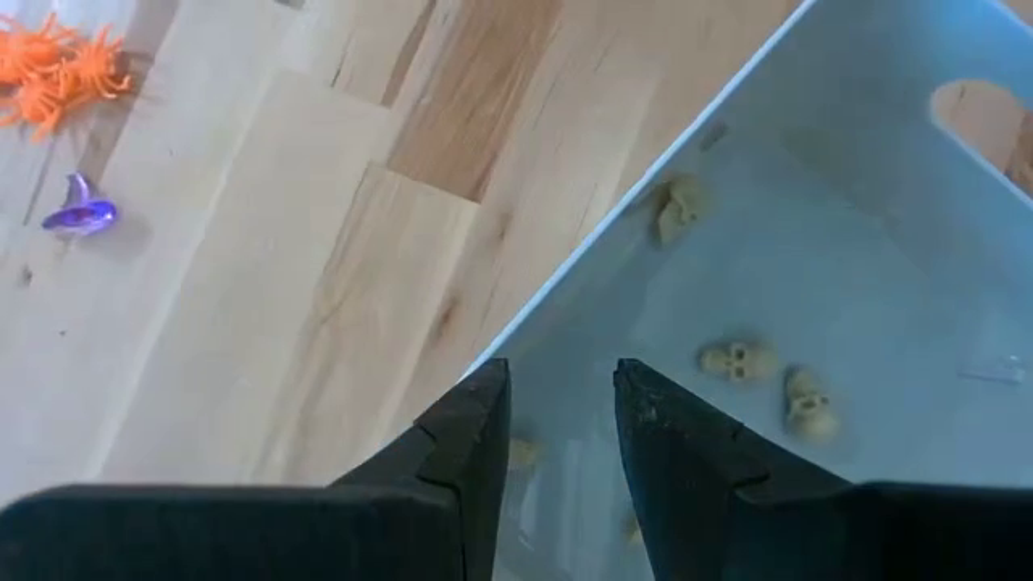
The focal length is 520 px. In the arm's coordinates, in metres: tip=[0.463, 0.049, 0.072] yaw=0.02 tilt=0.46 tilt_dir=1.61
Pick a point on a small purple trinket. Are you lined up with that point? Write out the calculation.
Small purple trinket: at (87, 212)
Going straight down, the gripper lands at: (552, 373)
Error right in the picture ≈ -0.169 m
Error up in the picture ≈ 0.059 m
Picture right, in the arm's axes = (cos(yaw), sin(yaw)) = (cos(0.02), sin(0.02)) = (1.000, 0.020)
Picture up, in the arm's axes = (-sin(yaw), cos(yaw)) = (-0.020, 1.000)
Move = error right · picture right + error up · picture up = -0.169 · (1.000, 0.020) + 0.059 · (-0.020, 1.000) = (-0.170, 0.056) m
New position = tip + move = (0.463, 0.049) + (-0.170, 0.056) = (0.293, 0.105) m
Length of the move = √((-0.170)² + 0.056²) = 0.179 m
Lined up (within 0.02 m)? 0.179 ≥ 0.02, so no
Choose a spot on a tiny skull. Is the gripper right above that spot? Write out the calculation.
Tiny skull: at (740, 362)
Going straight down, the gripper lands at: (552, 373)
Error right in the picture ≈ 0.066 m
Error up in the picture ≈ 0.004 m
Picture right, in the arm's axes = (cos(yaw), sin(yaw)) = (cos(0.02), sin(0.02)) = (1.000, 0.020)
Picture up, in the arm's axes = (-sin(yaw), cos(yaw)) = (-0.020, 1.000)
Move = error right · picture right + error up · picture up = 0.066 · (1.000, 0.020) + 0.004 · (-0.020, 1.000) = (0.066, 0.005) m
New position = tip + move = (0.463, 0.049) + (0.066, 0.005) = (0.529, 0.054) m
Length of the move = √(0.066² + 0.005²) = 0.066 m
Lined up (within 0.02 m)? 0.066 ≥ 0.02, so no
